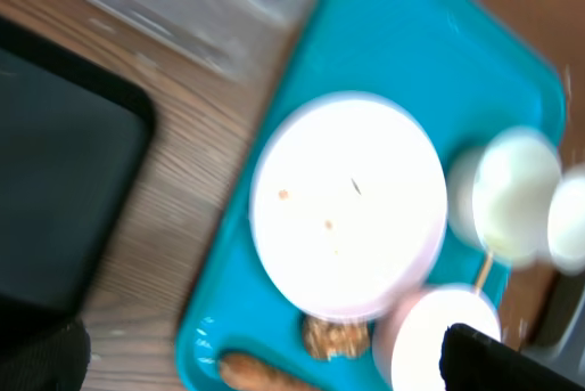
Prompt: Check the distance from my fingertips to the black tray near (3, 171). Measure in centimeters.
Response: Distance is 23.0 centimetres.

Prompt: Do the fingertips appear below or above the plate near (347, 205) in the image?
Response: The fingertips appear below the plate near (347, 205) in the image.

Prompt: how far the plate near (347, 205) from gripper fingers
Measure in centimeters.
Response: Around 23.9 centimetres to the plate near (347, 205).

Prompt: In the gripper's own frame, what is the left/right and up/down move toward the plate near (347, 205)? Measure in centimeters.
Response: The gripper should go 7.0 centimetres right and 6.9 centimetres down.

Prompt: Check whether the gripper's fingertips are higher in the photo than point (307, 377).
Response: Yes.

